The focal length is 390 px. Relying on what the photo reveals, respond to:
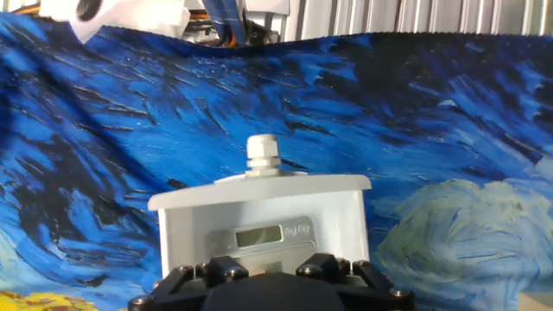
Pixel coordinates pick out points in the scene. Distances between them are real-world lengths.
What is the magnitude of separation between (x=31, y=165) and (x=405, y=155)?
0.460m

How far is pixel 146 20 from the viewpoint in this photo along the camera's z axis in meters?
0.451

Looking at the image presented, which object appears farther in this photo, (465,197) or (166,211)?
(465,197)

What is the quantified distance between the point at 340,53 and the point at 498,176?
251 millimetres

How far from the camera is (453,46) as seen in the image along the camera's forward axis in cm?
49.3

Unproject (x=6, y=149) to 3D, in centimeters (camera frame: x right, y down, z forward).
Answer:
(-33.2, -0.2, 47.7)

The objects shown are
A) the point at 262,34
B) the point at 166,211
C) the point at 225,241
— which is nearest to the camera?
the point at 166,211

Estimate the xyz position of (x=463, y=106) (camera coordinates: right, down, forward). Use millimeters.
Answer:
(232, -57, 492)

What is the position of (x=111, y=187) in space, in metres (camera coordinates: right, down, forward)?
(-0.200, 0.043, 0.469)

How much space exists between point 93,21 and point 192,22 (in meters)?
0.108

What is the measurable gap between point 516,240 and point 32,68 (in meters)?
0.620

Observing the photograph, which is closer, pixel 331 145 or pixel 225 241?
pixel 225 241

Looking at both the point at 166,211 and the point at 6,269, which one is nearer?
the point at 166,211

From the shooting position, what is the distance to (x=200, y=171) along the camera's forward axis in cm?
48.2

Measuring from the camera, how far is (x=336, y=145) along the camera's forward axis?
1.598ft

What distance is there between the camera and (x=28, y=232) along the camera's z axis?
0.477 meters

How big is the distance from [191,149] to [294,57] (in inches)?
6.73

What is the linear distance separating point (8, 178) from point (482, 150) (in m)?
0.586

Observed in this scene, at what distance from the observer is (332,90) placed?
0.488 metres

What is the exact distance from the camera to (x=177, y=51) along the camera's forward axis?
1.560ft

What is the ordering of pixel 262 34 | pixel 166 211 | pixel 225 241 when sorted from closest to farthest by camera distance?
1. pixel 166 211
2. pixel 225 241
3. pixel 262 34

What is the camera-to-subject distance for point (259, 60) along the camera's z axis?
0.485 meters

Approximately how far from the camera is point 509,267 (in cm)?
48.6
